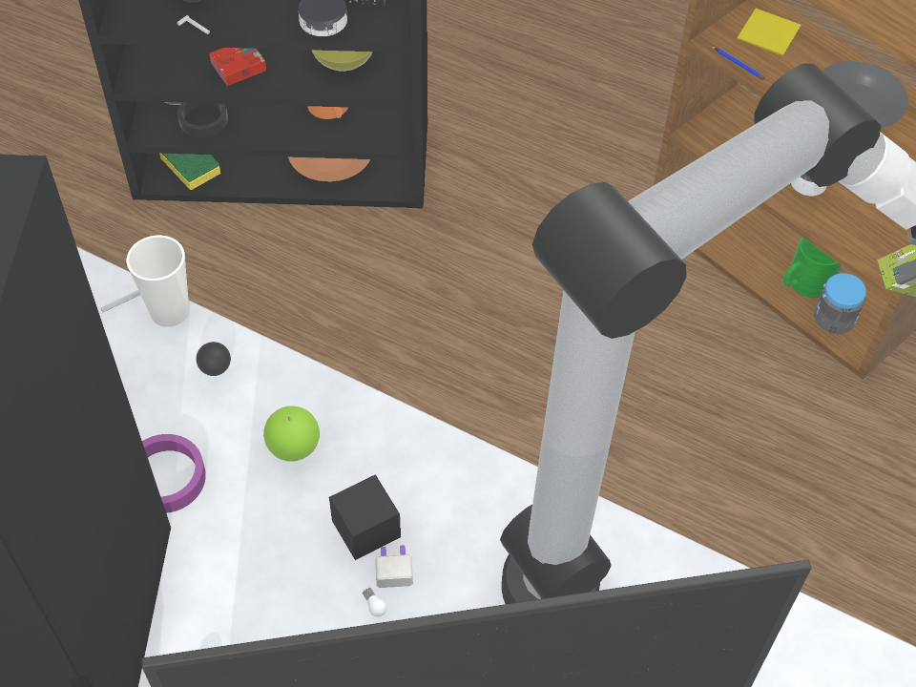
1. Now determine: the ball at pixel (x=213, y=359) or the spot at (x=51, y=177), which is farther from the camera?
The ball at pixel (x=213, y=359).
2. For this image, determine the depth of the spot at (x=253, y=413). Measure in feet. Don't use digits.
Six feet.
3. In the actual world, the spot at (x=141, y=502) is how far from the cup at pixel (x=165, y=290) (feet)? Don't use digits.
One foot.
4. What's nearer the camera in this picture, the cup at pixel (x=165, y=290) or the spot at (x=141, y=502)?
The spot at (x=141, y=502).
